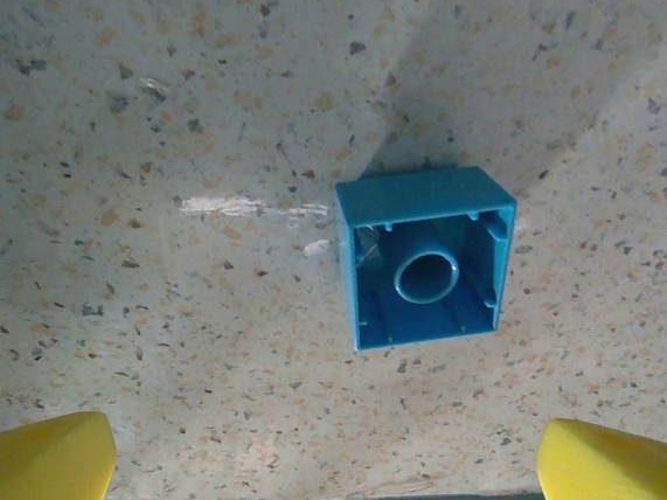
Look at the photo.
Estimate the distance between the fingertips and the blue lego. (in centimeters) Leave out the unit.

5

